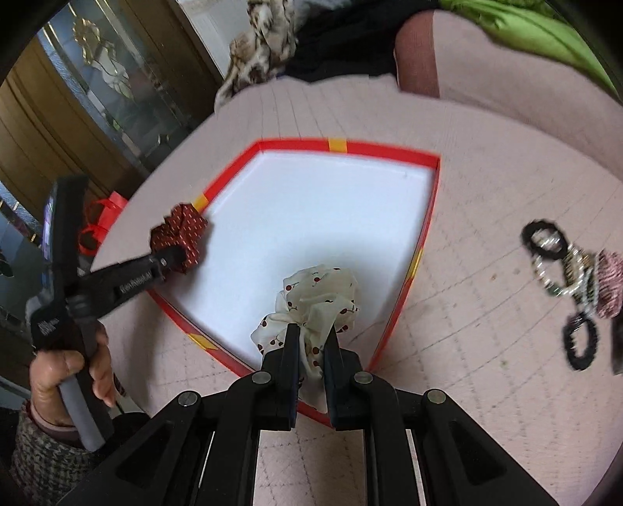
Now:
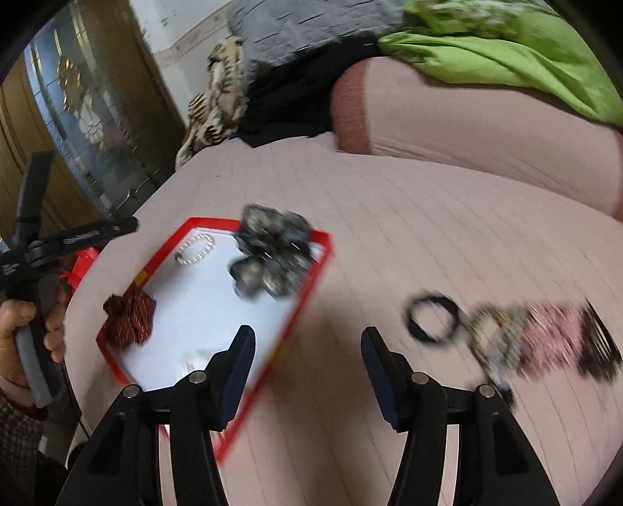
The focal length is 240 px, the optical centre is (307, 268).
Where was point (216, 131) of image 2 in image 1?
[263, 70]
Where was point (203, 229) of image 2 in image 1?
[274, 153]
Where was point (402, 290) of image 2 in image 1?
[506, 216]
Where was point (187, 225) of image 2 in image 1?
[254, 149]
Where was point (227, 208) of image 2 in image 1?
[296, 133]
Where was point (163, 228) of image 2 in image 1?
[216, 158]
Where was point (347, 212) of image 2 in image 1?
[437, 143]
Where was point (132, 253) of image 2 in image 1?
[179, 187]
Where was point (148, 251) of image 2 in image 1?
[200, 181]
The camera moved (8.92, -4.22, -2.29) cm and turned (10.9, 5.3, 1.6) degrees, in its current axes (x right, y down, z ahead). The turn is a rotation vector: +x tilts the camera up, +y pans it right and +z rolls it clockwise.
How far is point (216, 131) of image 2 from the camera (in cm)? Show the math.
In image 1: (263, 70)
Lens distortion: too large to triangulate
Depth by eye ≈ 63.1 cm
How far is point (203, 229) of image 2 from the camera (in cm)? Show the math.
In image 1: (274, 153)
Lens distortion: too large to triangulate
Depth by eye ≈ 36.4 cm
